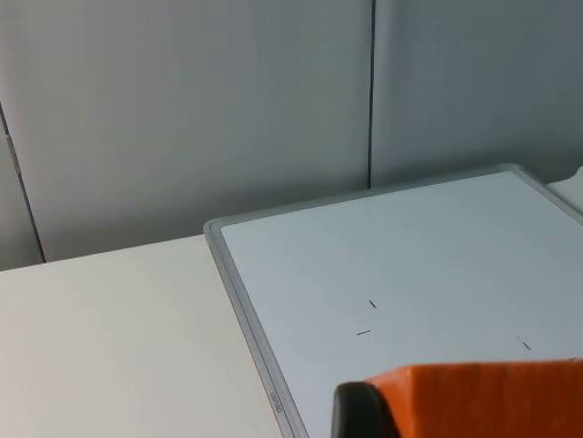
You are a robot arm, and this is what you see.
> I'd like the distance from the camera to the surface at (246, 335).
Estimated at 25.0 in.
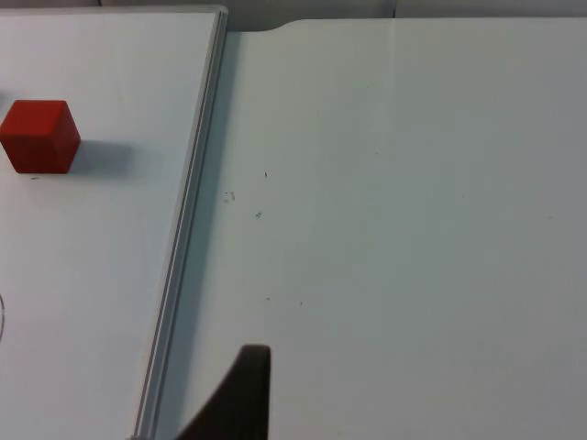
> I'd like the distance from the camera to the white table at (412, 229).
Estimated at 19.5 in.
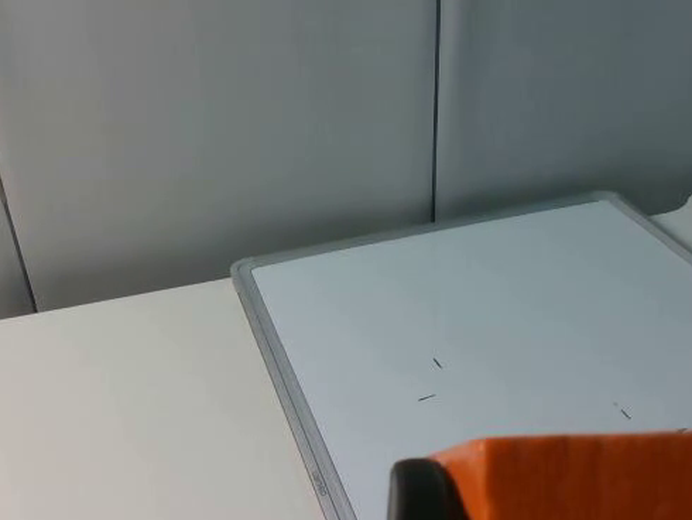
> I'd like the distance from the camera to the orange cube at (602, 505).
Estimated at 4.2 in.
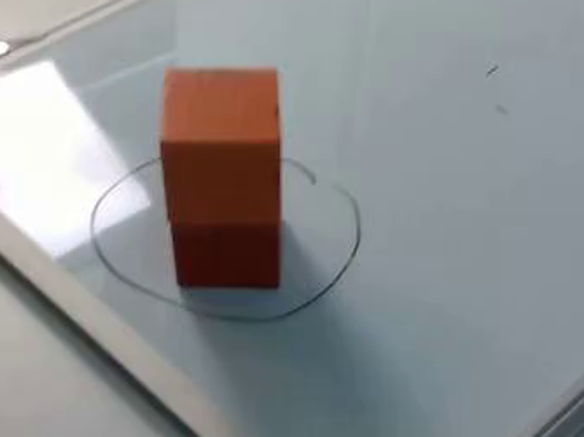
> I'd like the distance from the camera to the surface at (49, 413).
Estimated at 18.2 in.
